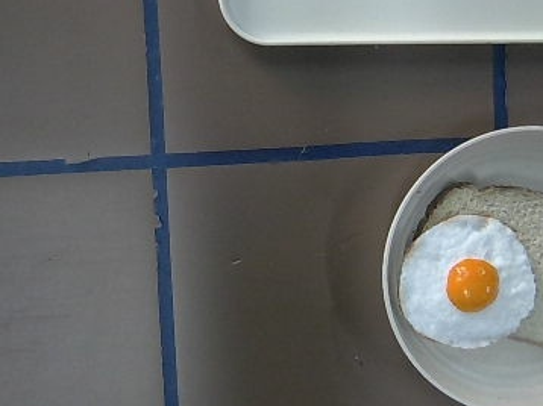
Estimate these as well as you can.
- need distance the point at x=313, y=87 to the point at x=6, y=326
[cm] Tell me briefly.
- 27.4 centimeters
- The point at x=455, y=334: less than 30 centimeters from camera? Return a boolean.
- false
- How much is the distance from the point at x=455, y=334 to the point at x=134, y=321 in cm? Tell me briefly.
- Somewhere around 22.1 centimeters.
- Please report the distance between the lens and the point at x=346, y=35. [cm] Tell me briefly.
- About 48.5 centimeters.
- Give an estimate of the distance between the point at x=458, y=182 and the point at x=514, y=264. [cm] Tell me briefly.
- About 6.6 centimeters apart.
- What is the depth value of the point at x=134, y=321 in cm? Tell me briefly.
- Its depth is about 49.6 centimeters.
